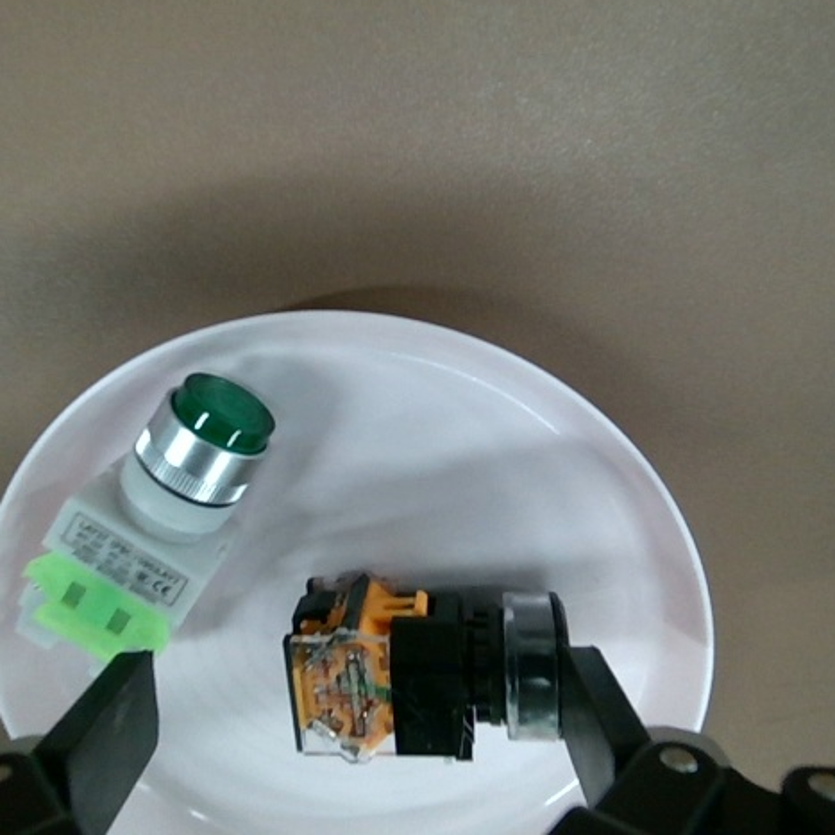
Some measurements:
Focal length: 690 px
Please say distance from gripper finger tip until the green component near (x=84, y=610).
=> About 2.6 inches.
